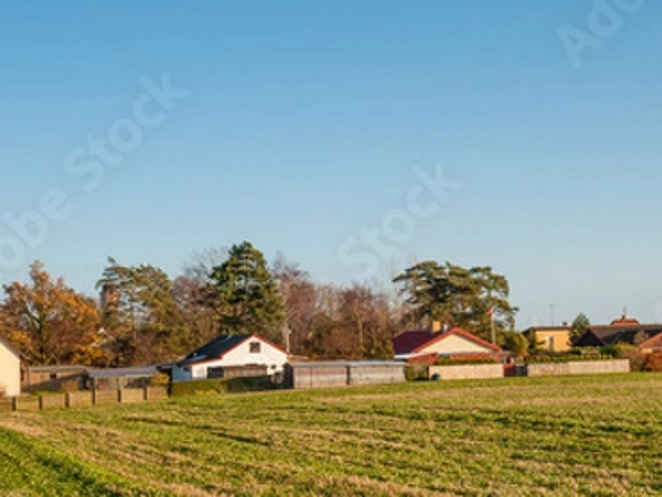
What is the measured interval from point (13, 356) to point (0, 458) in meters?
46.9

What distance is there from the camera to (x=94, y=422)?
39.1 meters

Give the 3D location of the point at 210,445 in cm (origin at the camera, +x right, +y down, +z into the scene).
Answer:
(-363, 597, 2602)

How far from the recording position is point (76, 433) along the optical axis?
32.9m

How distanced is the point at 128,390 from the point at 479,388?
905 inches

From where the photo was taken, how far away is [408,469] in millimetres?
19056

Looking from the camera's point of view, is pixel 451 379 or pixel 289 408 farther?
pixel 451 379

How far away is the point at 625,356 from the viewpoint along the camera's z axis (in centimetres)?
7352

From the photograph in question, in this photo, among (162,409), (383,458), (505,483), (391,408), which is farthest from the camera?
(162,409)

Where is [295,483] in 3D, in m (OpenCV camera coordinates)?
(-0.73, 4.79, 17.45)

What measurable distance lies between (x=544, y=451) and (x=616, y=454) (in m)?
1.86

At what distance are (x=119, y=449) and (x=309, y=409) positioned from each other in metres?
15.9

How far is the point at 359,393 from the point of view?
53.7 m

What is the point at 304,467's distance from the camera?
65.3 feet

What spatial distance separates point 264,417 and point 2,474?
733 inches

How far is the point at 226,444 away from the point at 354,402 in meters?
19.0

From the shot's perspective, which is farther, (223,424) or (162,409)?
(162,409)

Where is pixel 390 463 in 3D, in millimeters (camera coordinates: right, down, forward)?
(1398, 5087, 20157)

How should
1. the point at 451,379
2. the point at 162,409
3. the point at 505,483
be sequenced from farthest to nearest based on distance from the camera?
the point at 451,379
the point at 162,409
the point at 505,483

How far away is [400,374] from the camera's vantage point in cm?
6756

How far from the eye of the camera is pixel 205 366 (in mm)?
74997

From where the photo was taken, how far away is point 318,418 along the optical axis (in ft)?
116

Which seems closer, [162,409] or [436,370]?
[162,409]
